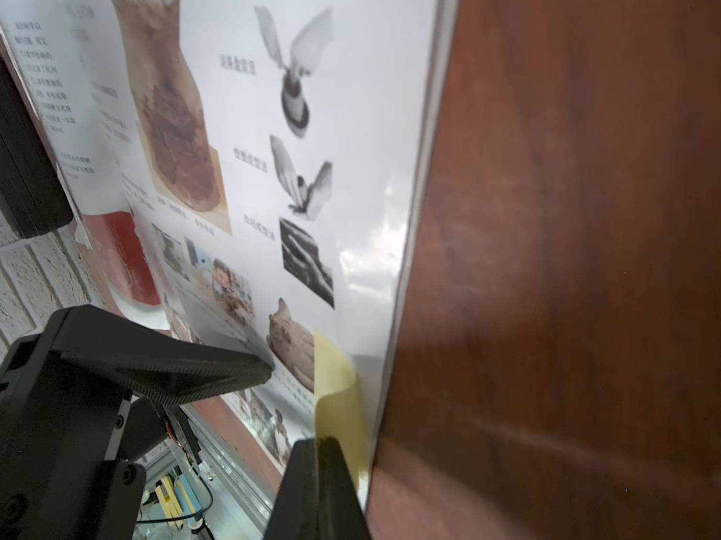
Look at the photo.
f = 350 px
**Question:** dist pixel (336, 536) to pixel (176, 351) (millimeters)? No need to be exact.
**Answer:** 99 mm.

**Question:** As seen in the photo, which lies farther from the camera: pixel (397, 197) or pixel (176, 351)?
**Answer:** Pixel (176, 351).

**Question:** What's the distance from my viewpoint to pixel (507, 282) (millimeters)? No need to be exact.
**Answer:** 58 mm.

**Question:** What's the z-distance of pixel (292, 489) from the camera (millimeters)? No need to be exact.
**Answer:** 74 mm.

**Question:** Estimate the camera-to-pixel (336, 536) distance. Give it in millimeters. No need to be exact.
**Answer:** 64 mm.

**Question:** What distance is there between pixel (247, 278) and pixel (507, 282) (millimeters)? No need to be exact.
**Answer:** 85 mm.

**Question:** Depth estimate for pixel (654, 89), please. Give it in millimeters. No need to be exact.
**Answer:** 39 mm.

